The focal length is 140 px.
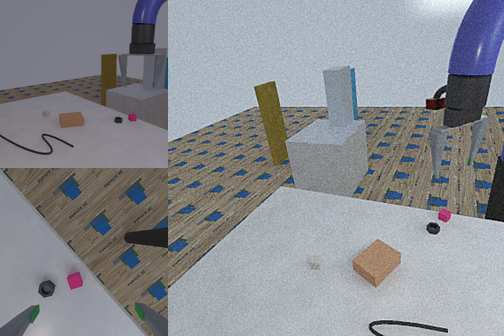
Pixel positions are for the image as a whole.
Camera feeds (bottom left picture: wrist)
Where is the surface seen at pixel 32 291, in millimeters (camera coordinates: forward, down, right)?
(266, 73, -95)

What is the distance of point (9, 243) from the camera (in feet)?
0.85

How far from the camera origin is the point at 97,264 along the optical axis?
1.18 meters

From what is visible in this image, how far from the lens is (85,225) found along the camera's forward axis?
3.781ft

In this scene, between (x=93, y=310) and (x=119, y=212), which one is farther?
(x=119, y=212)

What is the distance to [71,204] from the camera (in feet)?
3.74

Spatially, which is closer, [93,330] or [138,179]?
[93,330]

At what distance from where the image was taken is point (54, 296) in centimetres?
26.6

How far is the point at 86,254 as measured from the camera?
1176mm

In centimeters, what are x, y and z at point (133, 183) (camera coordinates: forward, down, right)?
(110.9, -54.7, 39.9)

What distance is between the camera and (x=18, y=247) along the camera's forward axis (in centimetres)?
25.8

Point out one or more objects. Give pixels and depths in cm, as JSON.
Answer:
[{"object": "nut", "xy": [44, 292], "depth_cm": 25.9}, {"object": "block", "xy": [75, 280], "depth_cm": 24.0}]

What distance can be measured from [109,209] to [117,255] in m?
0.38

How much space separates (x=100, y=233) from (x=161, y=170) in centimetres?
68.8

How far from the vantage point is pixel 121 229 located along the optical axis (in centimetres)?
114.8

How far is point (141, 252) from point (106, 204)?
49.4 centimetres

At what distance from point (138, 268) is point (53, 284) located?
1057mm
